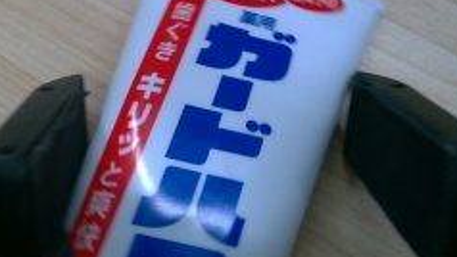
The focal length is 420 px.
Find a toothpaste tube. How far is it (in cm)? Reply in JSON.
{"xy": [250, 33], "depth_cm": 9.8}
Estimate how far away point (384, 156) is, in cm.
7.8
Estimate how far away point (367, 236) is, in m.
0.103
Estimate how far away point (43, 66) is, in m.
0.112
